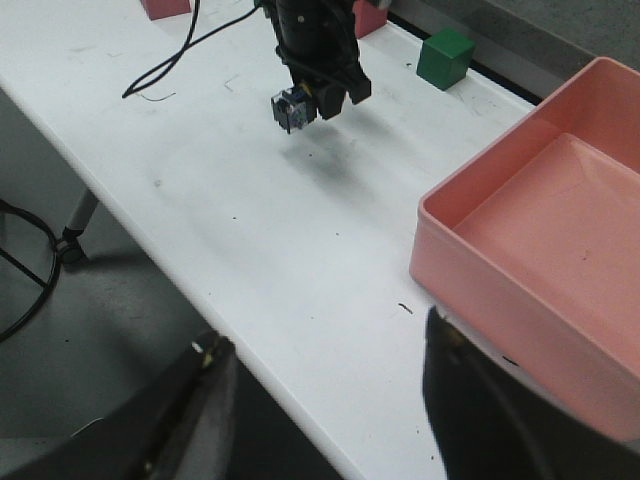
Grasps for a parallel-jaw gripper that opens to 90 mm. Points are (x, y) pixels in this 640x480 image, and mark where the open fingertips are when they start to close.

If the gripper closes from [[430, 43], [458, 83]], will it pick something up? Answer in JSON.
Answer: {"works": true}

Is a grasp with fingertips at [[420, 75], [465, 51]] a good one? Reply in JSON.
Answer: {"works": false, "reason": "blocked"}

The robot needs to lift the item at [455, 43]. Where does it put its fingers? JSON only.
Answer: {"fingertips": [[418, 46], [470, 80]]}

